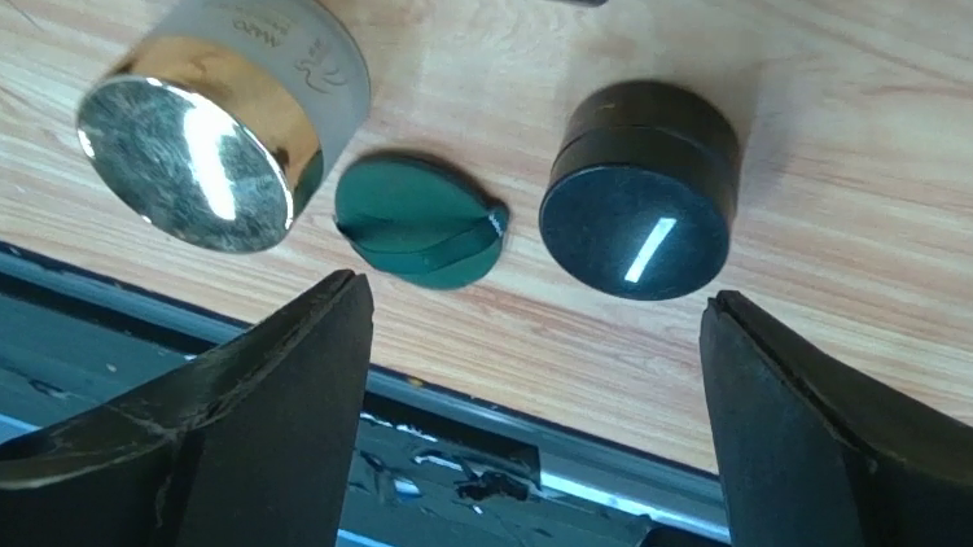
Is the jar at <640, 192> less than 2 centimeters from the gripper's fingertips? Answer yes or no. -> No.
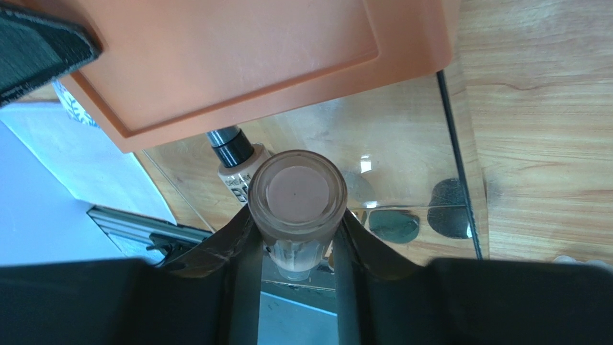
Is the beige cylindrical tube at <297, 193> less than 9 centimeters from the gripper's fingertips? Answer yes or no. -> Yes.
